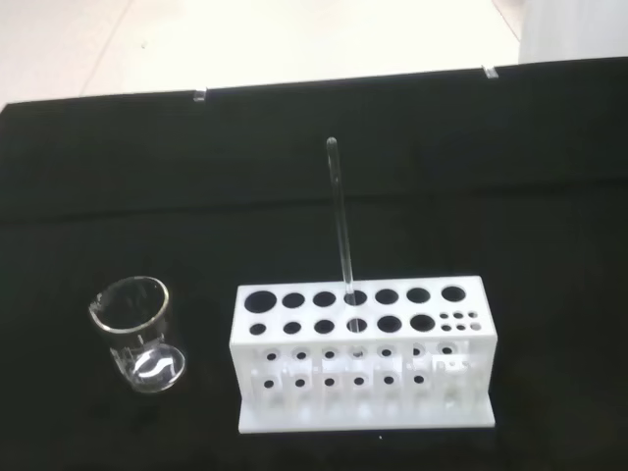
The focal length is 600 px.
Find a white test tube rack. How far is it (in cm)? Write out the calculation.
Location: (363, 352)
Endpoints: (232, 357), (495, 351)
Size in pixels = √((495 − 232)² + (357 − 351)²) = 263 px
Actual size ≈ 22.8 cm
Depth = focal length × actual size / size in pixels = 600 × 22.8 / 263 = 52.0 cm
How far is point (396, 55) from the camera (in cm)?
229.1
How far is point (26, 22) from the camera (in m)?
2.761
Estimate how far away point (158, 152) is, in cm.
92.0
